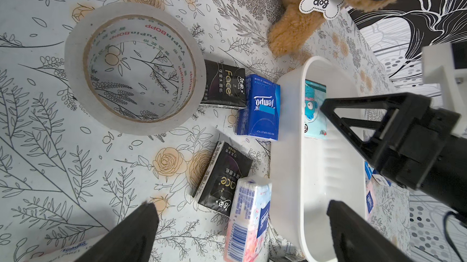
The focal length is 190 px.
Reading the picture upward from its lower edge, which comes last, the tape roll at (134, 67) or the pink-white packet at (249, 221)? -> the tape roll
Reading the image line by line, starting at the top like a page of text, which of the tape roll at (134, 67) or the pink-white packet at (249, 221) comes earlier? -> the tape roll
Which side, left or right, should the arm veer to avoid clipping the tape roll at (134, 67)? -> right
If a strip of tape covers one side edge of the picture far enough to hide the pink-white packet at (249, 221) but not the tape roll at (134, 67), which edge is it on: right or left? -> right
